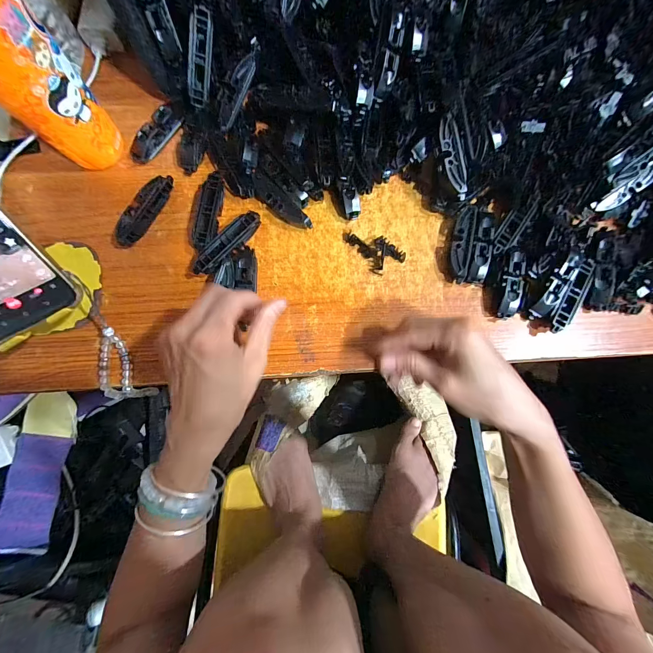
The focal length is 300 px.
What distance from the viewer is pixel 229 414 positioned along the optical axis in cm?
21.7

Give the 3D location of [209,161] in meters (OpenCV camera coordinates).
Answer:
(-0.126, -0.179, 0.329)

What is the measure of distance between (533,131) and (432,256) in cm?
16.2

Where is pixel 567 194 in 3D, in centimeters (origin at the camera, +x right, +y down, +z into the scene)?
(24.0, -13.2, 30.4)

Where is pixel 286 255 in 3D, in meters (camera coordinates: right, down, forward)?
(-0.040, -0.073, 0.312)

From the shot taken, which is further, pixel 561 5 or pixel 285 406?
pixel 285 406

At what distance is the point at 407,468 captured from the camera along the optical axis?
44.6 cm

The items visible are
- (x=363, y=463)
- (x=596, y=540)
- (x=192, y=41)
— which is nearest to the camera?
(x=596, y=540)

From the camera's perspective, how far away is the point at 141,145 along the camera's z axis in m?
0.316

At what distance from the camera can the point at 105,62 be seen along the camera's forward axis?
1.108 ft

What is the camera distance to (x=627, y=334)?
0.309 meters

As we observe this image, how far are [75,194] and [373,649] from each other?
1.861ft

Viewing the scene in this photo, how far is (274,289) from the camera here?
0.306 meters

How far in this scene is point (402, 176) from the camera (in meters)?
0.326

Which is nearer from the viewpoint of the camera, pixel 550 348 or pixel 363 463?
pixel 550 348

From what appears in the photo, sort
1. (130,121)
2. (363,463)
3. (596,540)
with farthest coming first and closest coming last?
(363,463) → (130,121) → (596,540)

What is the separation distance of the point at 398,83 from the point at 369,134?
0.164 feet

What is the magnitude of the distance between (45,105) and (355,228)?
278 mm

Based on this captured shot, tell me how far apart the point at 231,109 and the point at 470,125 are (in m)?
0.239

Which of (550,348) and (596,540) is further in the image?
(550,348)

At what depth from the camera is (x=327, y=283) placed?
308 mm

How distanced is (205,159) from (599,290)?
0.419m

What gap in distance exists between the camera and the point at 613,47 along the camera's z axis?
28.0 cm
